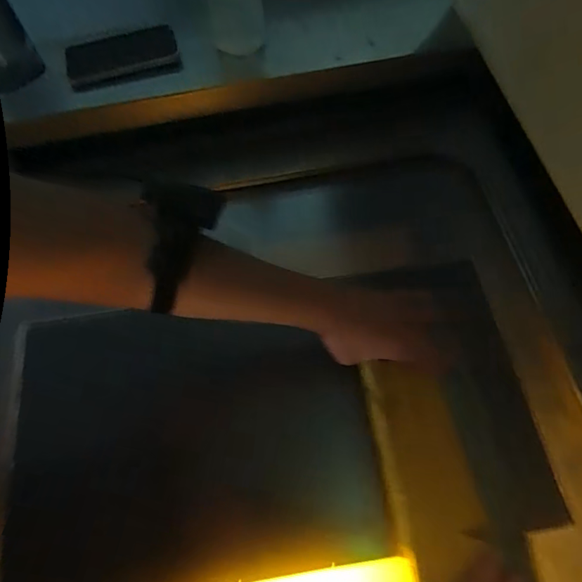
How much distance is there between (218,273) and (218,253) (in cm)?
1.9

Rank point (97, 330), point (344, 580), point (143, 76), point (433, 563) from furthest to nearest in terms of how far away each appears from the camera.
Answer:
point (97, 330) > point (143, 76) > point (344, 580) > point (433, 563)

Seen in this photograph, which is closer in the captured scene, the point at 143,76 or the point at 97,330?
the point at 143,76

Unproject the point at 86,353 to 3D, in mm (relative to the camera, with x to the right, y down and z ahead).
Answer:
(-300, 92, 690)

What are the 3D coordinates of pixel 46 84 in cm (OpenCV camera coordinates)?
(-32.2, -27.1, 62.0)

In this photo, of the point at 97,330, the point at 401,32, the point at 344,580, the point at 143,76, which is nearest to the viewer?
the point at 344,580

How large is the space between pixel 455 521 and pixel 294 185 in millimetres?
480

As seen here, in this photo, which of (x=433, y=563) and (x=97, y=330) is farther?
(x=97, y=330)

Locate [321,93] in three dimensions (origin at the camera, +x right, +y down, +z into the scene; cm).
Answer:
(4.1, -26.5, 63.5)

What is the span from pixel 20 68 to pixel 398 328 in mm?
607

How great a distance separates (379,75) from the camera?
0.63 meters

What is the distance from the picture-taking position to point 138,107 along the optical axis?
2.050 feet

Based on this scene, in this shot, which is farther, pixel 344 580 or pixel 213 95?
pixel 213 95

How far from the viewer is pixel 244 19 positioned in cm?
67.6

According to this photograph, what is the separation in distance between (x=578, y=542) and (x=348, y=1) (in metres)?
0.82

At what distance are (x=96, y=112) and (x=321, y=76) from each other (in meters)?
0.30

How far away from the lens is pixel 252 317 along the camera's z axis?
472 millimetres

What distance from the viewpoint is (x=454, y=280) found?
555 mm

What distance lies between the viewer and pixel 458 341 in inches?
21.22

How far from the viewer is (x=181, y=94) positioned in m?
0.63

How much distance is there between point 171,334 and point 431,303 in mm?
379

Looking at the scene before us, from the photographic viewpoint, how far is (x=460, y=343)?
0.54m

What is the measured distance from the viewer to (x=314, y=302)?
1.659 feet
